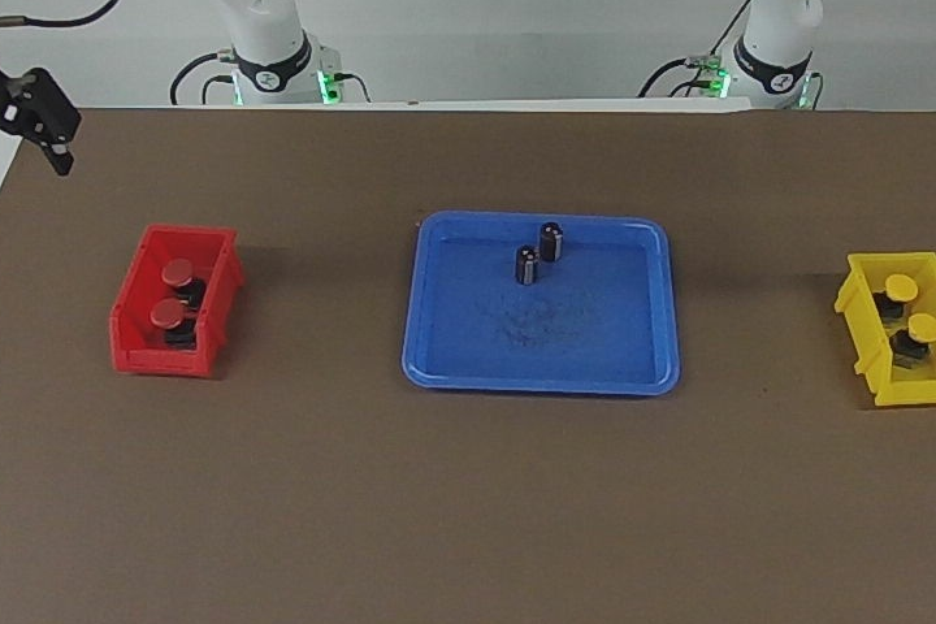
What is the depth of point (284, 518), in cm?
87.0
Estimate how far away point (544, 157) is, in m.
1.185
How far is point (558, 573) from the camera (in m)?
0.843
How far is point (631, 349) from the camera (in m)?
1.000
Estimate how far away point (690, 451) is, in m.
0.925
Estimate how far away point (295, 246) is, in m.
1.082
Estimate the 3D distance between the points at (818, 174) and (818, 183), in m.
0.016
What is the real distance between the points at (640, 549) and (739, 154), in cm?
61.4
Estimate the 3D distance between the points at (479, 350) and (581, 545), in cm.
26.5
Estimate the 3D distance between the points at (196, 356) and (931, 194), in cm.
102.4
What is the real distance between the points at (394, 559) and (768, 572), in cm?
39.8
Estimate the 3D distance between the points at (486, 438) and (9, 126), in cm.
56.3
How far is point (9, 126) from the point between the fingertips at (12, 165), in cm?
7.9
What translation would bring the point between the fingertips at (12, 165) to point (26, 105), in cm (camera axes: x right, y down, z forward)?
5.8, -3.8, -7.4
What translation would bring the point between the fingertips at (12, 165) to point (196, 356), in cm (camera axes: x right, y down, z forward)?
6.6, 19.6, 23.7
